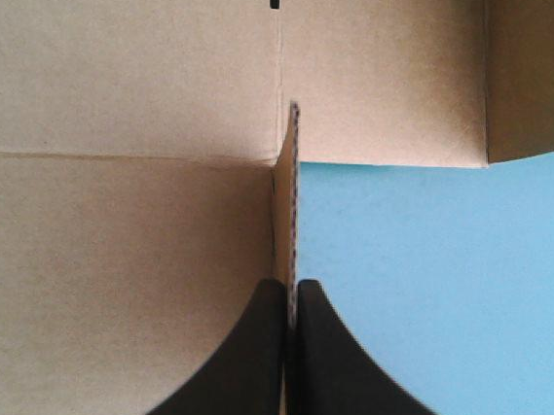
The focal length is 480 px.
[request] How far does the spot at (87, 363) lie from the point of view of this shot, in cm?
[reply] About 20.1 cm
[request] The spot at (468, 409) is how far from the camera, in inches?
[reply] About 10.9 in
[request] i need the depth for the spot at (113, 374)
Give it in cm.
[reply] About 20.5 cm
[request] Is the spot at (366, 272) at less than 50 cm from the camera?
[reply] Yes
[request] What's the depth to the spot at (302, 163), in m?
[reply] About 0.232 m
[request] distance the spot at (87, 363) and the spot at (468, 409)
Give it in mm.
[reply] About 207 mm
